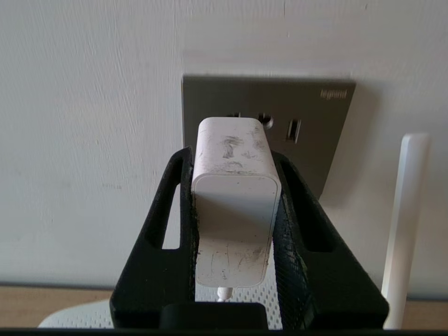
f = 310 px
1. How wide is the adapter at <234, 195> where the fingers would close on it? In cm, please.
3
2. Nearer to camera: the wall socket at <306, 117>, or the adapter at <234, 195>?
adapter
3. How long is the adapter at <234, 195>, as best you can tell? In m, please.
0.07
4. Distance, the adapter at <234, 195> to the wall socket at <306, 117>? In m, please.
0.09
